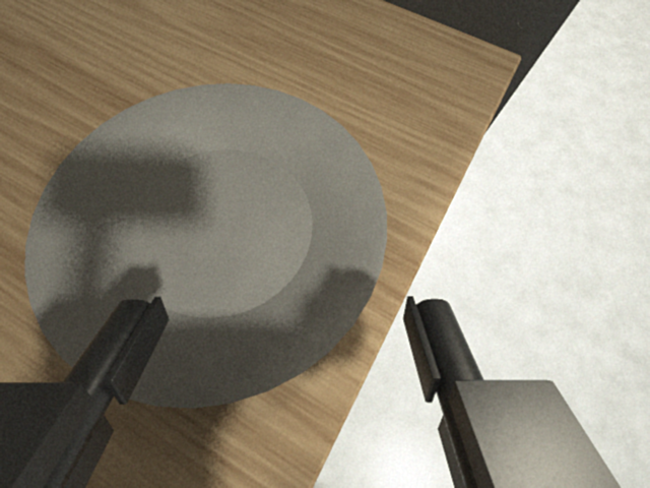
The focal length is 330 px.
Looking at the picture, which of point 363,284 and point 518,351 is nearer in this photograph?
point 363,284

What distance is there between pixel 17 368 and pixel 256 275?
0.113 meters

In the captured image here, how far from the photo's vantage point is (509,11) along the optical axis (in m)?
0.219

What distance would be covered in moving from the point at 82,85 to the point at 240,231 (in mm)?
151

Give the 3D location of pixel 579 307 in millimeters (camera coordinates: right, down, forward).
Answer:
(658, 164, 851)

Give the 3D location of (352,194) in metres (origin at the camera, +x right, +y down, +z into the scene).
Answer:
(0.015, -0.026, 0.174)

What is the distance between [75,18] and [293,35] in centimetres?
15.5

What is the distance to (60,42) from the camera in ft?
0.739

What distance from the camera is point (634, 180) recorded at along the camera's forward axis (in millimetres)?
1007

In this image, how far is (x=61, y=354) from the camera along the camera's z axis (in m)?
0.136

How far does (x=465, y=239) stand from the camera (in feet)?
2.992

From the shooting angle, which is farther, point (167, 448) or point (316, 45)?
point (316, 45)

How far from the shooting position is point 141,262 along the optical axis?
0.165 meters

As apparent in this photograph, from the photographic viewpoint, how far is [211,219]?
0.576ft

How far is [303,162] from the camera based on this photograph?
0.186 meters

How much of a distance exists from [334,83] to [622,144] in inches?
50.50

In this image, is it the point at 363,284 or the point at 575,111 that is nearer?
the point at 363,284
